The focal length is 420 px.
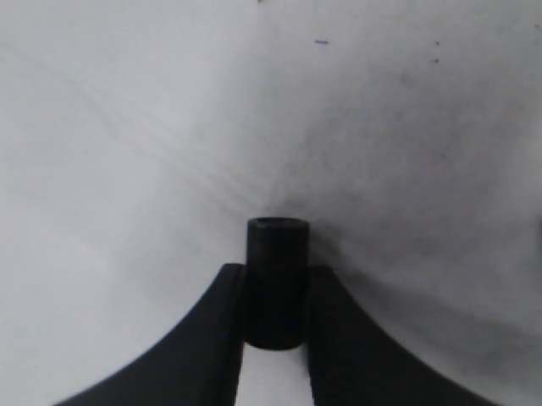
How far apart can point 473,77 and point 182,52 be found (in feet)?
0.280

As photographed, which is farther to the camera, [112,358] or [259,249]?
[112,358]

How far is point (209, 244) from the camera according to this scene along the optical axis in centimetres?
13.9

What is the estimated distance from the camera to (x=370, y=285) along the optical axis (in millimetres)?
122

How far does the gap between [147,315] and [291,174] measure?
7.5 cm

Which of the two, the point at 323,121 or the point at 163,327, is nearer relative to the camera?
the point at 323,121

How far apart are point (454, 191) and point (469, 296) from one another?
0.095 feet

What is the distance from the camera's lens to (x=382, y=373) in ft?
0.223

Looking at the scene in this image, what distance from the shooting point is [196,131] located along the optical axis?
0.136 m

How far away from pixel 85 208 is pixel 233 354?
91 millimetres

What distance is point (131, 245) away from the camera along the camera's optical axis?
150 mm

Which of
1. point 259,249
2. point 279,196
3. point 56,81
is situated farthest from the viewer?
point 56,81

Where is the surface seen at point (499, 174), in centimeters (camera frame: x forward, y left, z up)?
(10.8, -5.8, 0.3)

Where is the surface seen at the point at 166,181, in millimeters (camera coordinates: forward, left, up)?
(142, 36, 1)

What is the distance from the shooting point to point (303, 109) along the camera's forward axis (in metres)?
0.123

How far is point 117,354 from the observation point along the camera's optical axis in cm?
15.7

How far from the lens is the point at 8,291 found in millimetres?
172
